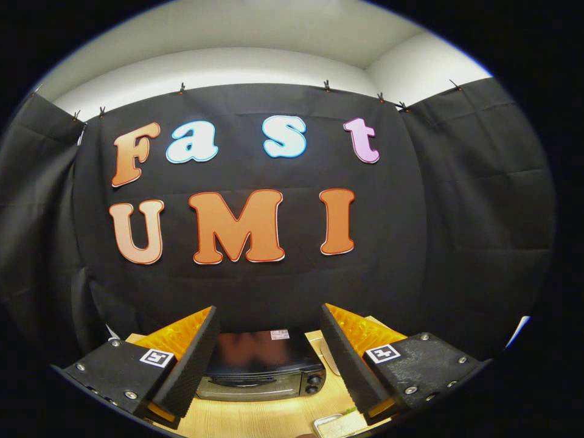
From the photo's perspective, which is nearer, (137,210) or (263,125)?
(137,210)

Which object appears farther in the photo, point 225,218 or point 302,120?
point 302,120

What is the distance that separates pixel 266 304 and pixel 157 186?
2.383ft

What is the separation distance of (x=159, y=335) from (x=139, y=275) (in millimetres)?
835

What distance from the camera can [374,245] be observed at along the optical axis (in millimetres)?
874

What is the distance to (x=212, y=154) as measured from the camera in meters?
0.74

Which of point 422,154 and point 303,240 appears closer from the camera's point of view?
point 303,240

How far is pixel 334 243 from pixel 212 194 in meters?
0.54

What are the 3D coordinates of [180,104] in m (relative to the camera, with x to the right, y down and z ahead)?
(-0.523, -0.667, 0.717)

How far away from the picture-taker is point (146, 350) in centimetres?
5.3

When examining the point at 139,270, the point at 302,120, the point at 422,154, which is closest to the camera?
the point at 139,270

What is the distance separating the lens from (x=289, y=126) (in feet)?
2.72

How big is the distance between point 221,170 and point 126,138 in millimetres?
581

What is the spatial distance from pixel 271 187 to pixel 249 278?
0.42m

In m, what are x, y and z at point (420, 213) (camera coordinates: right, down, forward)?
(0.723, -0.041, 0.952)

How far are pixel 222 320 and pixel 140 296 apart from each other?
0.41 meters

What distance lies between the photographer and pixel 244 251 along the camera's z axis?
73.8cm

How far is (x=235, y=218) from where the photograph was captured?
732 mm

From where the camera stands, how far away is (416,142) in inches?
38.80

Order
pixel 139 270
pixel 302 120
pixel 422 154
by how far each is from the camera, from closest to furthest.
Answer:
pixel 139 270, pixel 302 120, pixel 422 154

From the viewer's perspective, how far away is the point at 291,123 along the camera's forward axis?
829 millimetres

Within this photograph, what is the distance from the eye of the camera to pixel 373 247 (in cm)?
87.2

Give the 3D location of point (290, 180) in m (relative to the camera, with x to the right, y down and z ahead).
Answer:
(-0.004, -0.177, 0.799)
